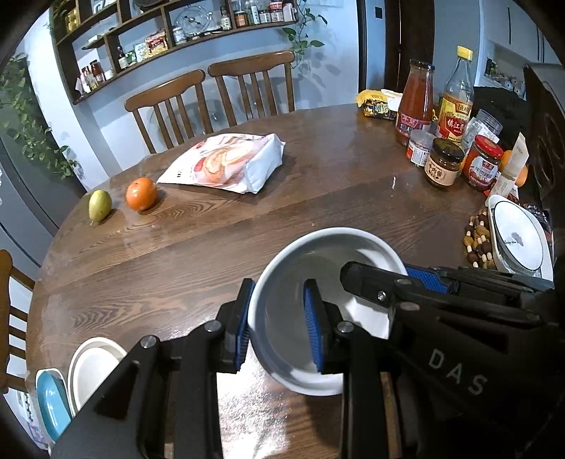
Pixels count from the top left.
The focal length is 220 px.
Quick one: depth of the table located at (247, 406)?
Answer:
~5.9 inches.
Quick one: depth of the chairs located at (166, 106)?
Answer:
~33.1 inches.
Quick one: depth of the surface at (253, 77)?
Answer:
~35.3 inches.
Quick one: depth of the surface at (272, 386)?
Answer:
~6.3 inches.
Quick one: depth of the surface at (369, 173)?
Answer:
~12.7 inches.
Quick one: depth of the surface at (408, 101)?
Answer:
~11.8 inches.
